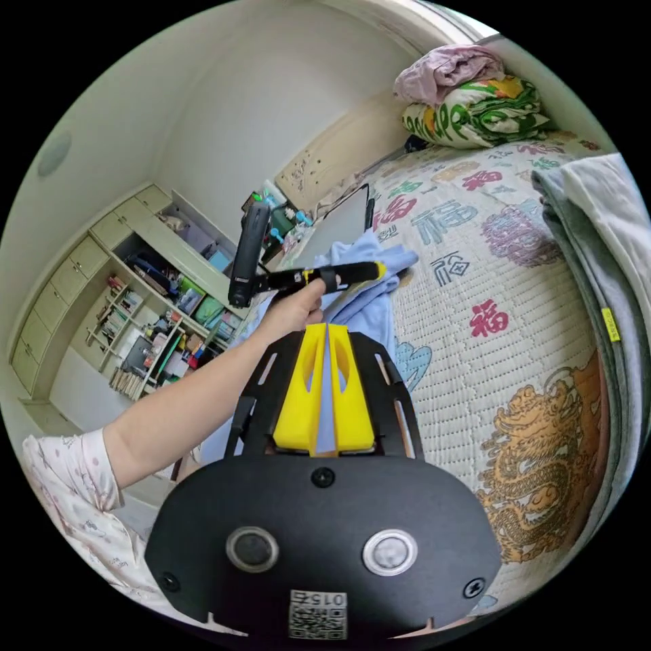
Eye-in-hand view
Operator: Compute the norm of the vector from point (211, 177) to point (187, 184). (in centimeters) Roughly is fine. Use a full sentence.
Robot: Measured in 3D, the distance from point (211, 177) to point (187, 184) is 103 centimeters.
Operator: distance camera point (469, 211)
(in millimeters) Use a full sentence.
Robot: The distance from the camera to point (469, 211) is 640 millimeters.
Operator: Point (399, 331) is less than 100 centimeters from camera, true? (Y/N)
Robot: Y
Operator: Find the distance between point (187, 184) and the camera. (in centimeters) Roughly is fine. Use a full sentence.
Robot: Relative to the camera, point (187, 184) sits at a depth of 395 centimeters.
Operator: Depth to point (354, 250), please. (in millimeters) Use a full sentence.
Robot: Point (354, 250) lies at roughly 1072 millimeters from the camera.
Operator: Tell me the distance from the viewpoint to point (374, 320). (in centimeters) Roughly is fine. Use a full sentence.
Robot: The distance between the lens and point (374, 320) is 67 centimeters.
